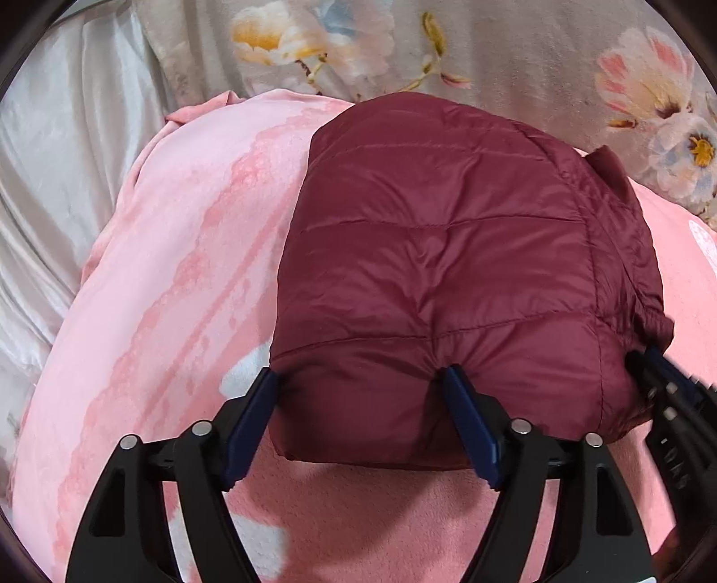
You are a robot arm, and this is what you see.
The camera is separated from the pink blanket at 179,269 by 9 inches.
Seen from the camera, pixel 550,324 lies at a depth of 4 inches.
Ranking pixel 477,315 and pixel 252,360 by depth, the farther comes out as pixel 252,360.
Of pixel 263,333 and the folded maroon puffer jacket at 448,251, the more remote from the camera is pixel 263,333.
